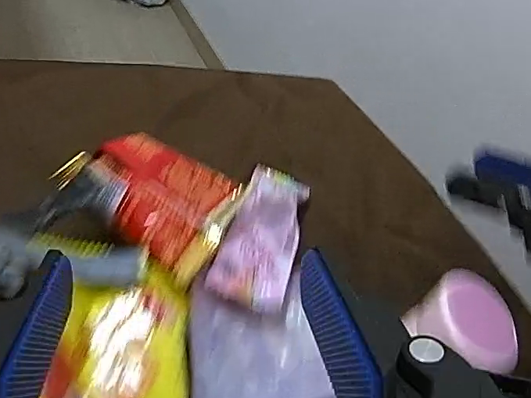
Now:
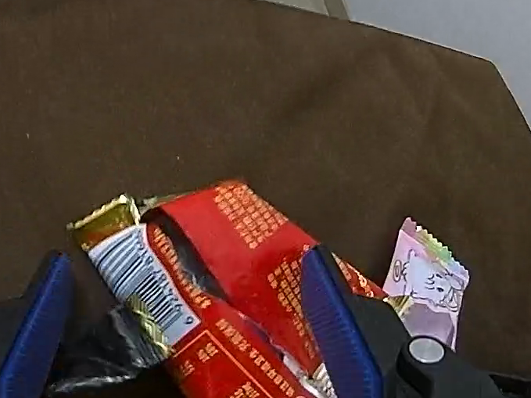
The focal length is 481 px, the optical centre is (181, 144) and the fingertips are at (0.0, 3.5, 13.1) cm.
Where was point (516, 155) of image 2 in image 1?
[352, 130]
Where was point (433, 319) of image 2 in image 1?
[276, 205]
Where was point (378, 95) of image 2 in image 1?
[230, 109]
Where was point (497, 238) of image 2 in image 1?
[340, 176]
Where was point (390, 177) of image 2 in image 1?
[243, 148]
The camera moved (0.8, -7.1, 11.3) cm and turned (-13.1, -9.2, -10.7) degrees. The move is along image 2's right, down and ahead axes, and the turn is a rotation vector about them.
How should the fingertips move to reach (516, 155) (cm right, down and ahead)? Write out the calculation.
In image 1: (352, 130)
Lens distortion: large, but it mostly cancels out here
With the camera's turn undone = (352, 130) rotated by (13.1, 9.2, 10.7) degrees = (462, 56)
Disparity in y = 56 − 155 = -99 px
Pixels from centre = 56 − 144 = -88 px
Depth = (focal length × move down − pixels from centre × move ahead) ÷ disparity = (481 × (-7.1) − (-88) × 11.3) ÷ (-99) = (-3415.1 − (-994.4)) ÷ (-99) = -2420.7 ÷ (-99) = 24.5 cm
Right of the camera ≈ 20.7 cm
Down from the camera ≈ 0.7 cm
Offset = (right, down, depth) − fingertips = (20.7, 0.7, 24.5) − (0.0, 3.5, 13.1) = (20.7, -2.8, 11.4) cm
Between the fingers? no
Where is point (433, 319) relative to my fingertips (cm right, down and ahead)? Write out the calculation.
In image 1: (276, 205)
Lens distortion: too large to triangulate
Depth ≈ 14.1 cm
Right of the camera ≈ 8.7 cm
Down from the camera ≈ 6.0 cm
Offset = (right, down, depth) − fingertips = (8.7, 6.0, 14.1) − (0.0, 3.5, 13.1) = (8.7, 2.5, 1.0) cm
Between the fingers? no
